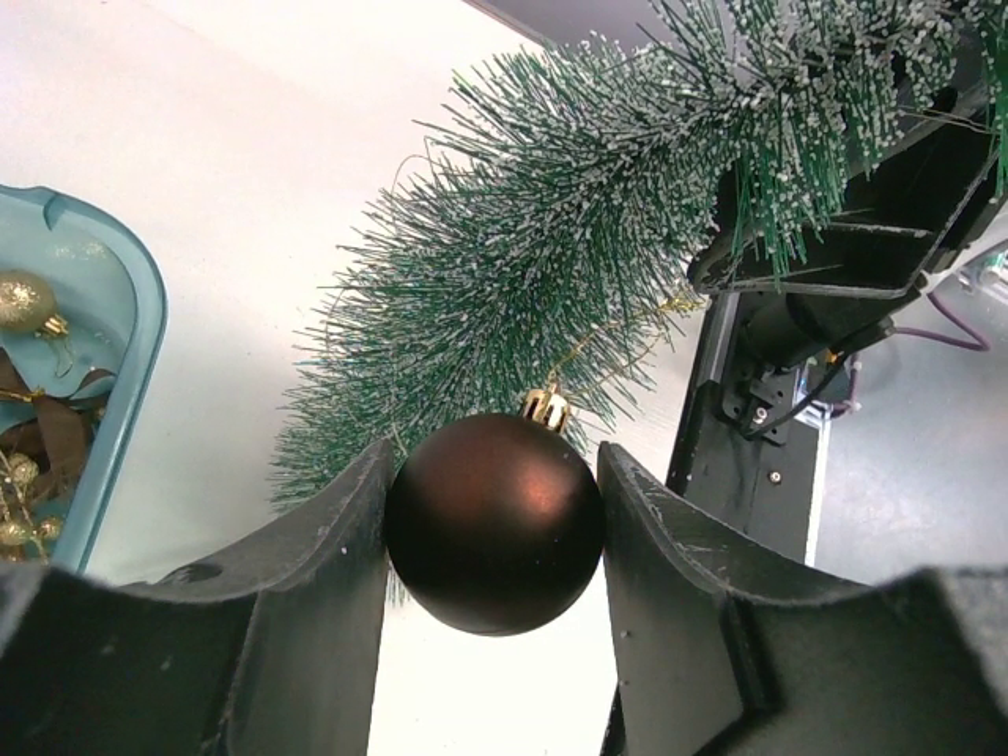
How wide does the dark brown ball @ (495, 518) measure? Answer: About 4.5 centimeters.
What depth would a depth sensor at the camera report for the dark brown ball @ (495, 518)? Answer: About 12.0 centimeters.
